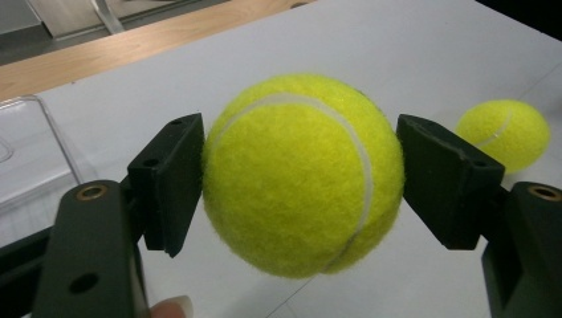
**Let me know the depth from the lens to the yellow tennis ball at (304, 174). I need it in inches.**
3.1 inches

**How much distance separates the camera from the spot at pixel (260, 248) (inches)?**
3.4 inches

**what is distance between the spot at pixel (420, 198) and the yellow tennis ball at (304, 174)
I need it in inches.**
1.7 inches

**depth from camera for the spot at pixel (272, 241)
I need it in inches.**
3.4 inches

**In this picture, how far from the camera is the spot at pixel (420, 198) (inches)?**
3.7 inches

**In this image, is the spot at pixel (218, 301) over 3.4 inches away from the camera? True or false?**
true

